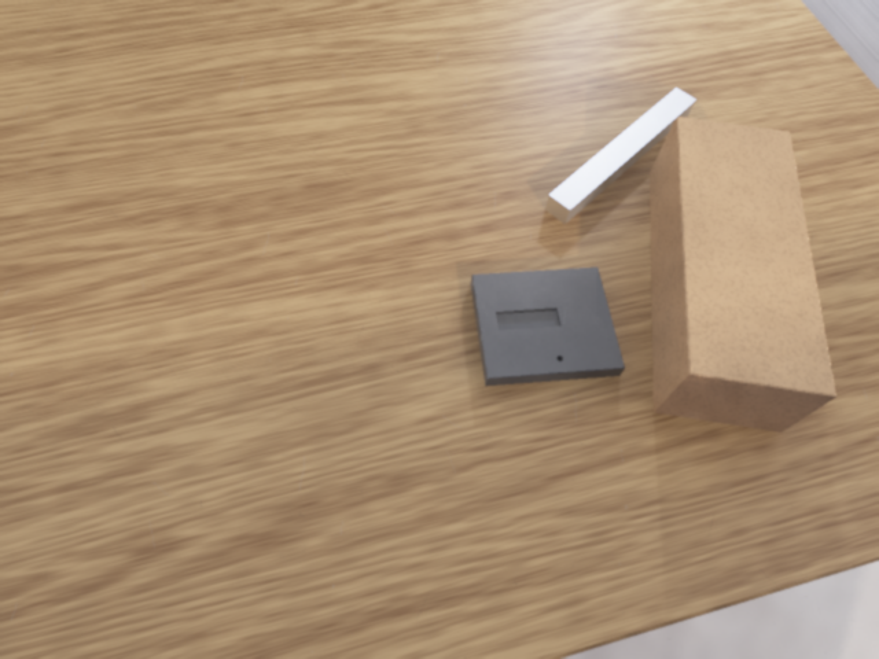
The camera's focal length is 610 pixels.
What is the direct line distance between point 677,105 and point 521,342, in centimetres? 26.3
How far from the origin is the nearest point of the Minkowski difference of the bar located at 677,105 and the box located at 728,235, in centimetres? 1.5
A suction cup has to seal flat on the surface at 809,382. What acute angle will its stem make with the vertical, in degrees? 0
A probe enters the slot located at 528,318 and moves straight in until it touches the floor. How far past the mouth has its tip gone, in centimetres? 0.4
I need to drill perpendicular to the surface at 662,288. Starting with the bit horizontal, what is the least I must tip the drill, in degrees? 0
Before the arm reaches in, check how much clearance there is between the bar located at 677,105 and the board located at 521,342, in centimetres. 4.8
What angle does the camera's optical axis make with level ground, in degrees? 61
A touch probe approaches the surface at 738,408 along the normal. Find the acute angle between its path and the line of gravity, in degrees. 90
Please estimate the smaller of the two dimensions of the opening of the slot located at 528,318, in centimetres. 1.4
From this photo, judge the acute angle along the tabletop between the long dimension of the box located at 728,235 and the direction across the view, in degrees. 81
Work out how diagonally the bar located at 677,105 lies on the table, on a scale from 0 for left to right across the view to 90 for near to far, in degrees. 46
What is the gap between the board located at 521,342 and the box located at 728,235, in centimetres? 2.1
